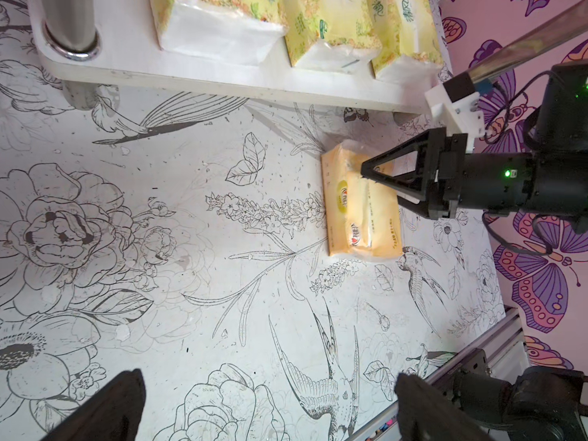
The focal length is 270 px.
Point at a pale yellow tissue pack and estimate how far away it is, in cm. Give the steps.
Position in the image: (361, 204)
Endpoints: (356, 142), (366, 259)
Span in the image = √((366 − 356)² + (259 − 142)²) = 117 px
Physical span ≈ 14.3 cm
Distance = focal length × physical span / span in the image = 270 × 14.3 / 117 = 33.0 cm
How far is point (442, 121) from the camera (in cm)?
30.3
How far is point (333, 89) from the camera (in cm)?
28.7
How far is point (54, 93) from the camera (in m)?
0.213
